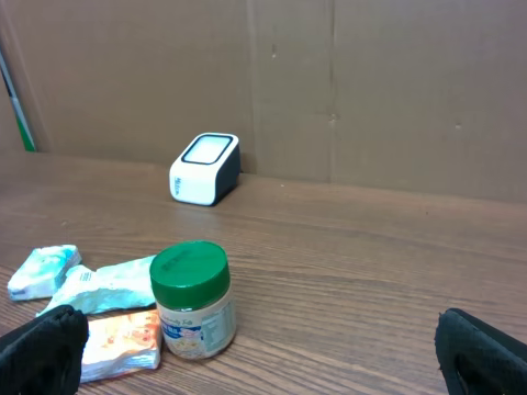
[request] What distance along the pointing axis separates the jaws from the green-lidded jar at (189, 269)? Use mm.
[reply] 169
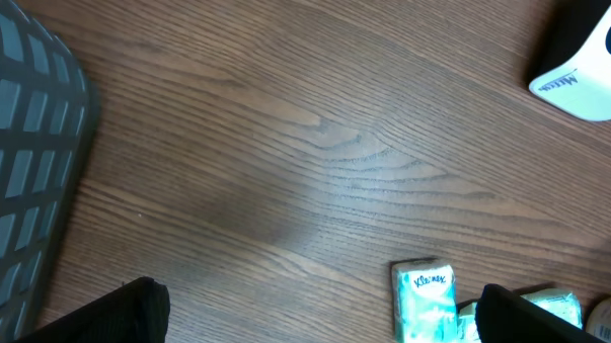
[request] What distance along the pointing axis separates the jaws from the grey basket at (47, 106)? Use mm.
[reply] 113
